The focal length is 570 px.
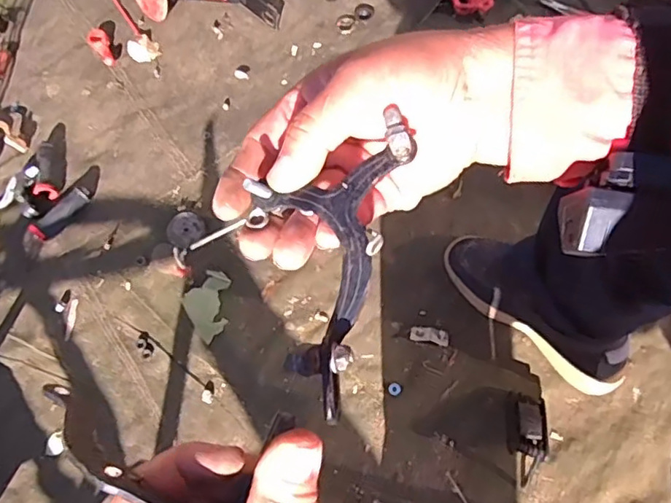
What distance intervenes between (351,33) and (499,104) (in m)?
0.77

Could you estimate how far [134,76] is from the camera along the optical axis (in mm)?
1010

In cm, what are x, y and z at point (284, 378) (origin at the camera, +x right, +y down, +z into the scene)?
(-6.9, 17.3, 77.4)

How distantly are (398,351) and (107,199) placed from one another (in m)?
0.52

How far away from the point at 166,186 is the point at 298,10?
16.57 inches

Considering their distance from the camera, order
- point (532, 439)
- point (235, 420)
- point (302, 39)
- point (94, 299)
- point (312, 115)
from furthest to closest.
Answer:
point (302, 39), point (94, 299), point (235, 420), point (532, 439), point (312, 115)

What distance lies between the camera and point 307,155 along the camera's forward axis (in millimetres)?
259

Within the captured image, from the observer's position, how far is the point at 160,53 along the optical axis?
1.03m

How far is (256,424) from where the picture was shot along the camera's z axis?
0.75 m

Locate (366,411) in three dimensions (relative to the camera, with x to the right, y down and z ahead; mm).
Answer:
(41, 211, 749)

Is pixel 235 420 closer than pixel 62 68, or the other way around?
pixel 235 420

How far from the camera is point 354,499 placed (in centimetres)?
70.1

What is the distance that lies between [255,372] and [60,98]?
2.013 feet

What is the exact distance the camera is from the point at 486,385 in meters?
0.74

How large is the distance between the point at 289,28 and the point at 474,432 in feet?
2.49

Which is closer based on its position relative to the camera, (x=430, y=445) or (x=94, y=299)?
(x=430, y=445)

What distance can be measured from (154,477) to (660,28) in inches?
11.28

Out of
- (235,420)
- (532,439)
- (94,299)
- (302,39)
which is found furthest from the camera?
(302,39)

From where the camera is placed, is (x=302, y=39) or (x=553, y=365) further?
(x=302, y=39)

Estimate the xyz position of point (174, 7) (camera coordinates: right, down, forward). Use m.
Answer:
(-0.298, -0.451, 1.053)

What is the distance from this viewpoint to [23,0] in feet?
3.60

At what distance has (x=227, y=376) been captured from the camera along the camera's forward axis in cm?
78.4

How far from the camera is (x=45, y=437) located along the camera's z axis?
76.0cm
